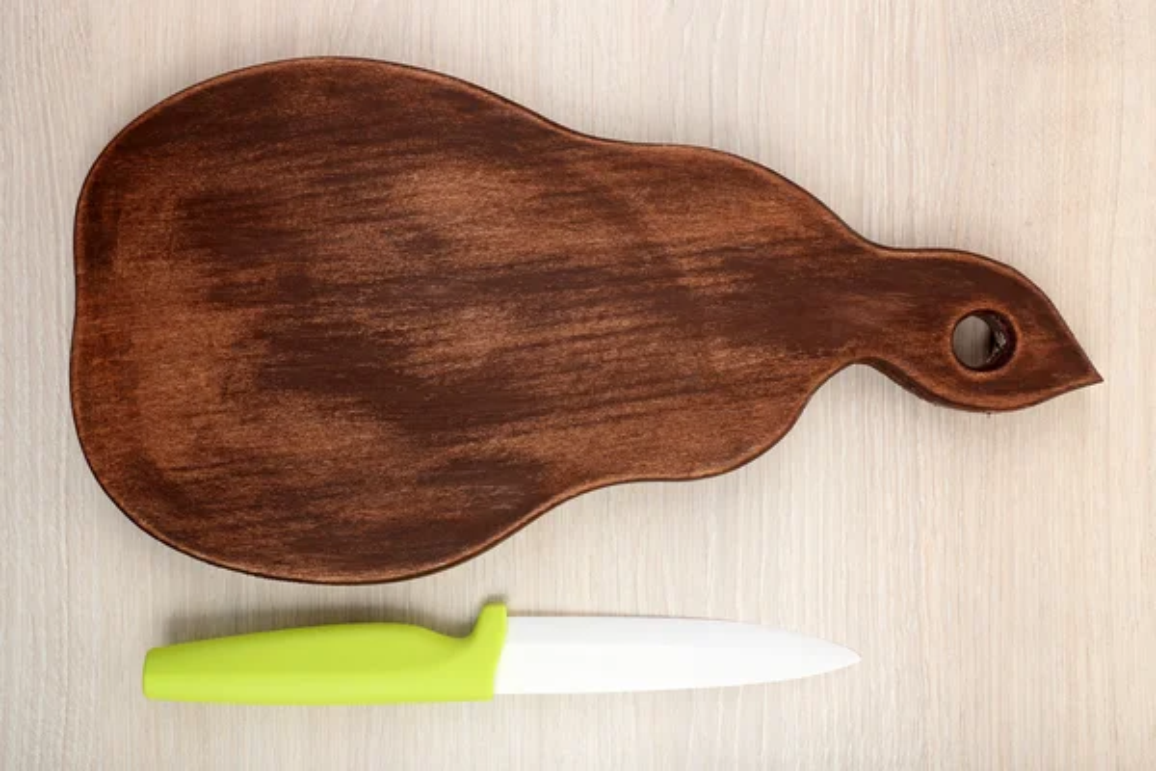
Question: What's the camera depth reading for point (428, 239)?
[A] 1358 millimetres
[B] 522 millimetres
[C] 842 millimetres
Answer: [B]

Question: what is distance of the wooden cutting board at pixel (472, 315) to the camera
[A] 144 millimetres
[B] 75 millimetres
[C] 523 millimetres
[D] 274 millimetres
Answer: [C]

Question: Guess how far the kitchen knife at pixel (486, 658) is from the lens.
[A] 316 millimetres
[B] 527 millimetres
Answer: [B]

